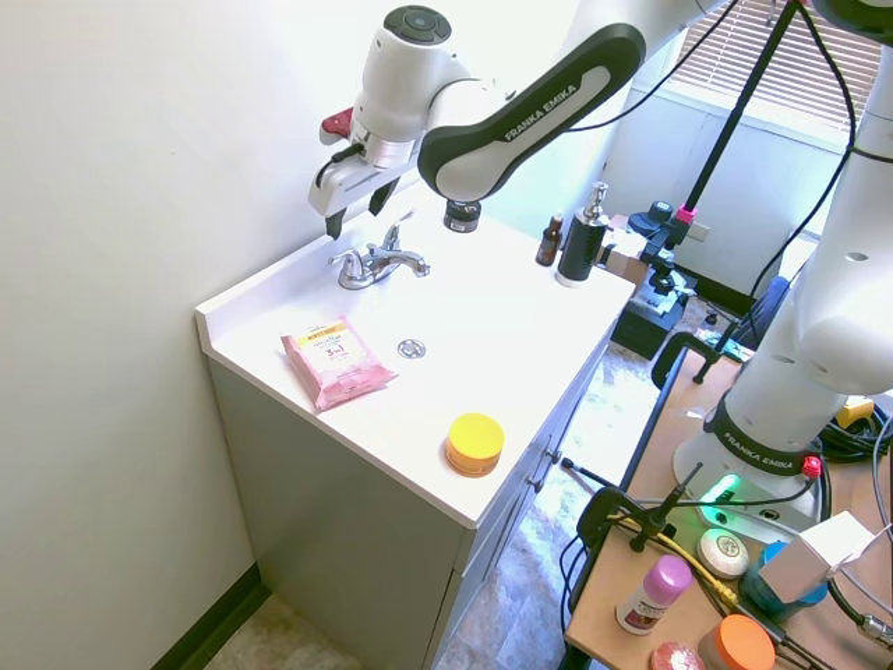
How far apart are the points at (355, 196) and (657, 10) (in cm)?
41.8
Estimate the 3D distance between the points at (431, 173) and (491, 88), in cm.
12.6
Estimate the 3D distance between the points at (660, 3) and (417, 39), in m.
0.234
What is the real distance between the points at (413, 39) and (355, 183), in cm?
20.7
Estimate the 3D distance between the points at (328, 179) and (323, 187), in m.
0.016
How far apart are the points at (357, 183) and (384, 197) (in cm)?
12.7
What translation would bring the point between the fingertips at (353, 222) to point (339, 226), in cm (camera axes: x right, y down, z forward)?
-1.1, 1.8, -5.8
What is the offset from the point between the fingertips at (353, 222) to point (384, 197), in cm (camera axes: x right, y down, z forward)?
5.0, -3.6, -1.6
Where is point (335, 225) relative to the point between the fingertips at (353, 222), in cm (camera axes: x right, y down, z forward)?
-1.6, 1.7, -6.4
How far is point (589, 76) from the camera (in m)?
0.512
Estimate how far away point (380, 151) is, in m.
0.681
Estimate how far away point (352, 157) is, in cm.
68.4
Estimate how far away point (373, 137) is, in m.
0.666
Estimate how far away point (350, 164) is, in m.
0.694
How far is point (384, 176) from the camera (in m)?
0.772
